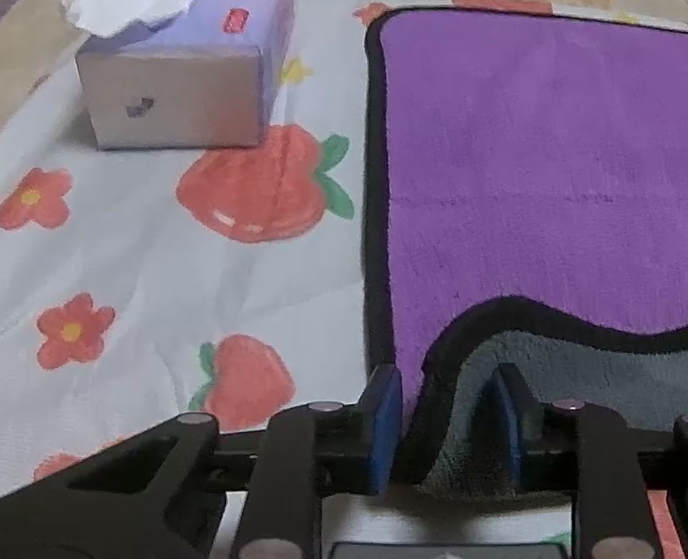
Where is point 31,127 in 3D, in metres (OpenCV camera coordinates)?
(-0.173, -0.077, 0.285)

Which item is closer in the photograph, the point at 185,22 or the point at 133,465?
the point at 133,465

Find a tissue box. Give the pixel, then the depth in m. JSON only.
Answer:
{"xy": [197, 63], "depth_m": 0.242}

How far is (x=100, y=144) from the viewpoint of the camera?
274 millimetres

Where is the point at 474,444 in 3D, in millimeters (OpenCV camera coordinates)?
(32, 42, 144)

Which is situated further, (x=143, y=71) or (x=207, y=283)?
(x=143, y=71)

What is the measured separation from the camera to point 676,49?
0.350m

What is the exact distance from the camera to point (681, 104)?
0.302 meters

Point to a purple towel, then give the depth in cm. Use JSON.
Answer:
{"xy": [607, 168], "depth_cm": 26.3}

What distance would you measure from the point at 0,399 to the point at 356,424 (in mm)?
156

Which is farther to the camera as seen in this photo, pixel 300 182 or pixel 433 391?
pixel 300 182

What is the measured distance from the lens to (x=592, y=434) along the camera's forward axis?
88mm

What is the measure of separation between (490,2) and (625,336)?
297mm

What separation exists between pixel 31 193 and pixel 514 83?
25.9 centimetres

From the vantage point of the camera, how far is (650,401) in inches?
6.48

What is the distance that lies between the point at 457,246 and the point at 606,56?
8.04 inches

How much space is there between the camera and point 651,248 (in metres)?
0.230

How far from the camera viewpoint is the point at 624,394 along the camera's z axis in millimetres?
165

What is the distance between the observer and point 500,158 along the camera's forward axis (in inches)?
10.50
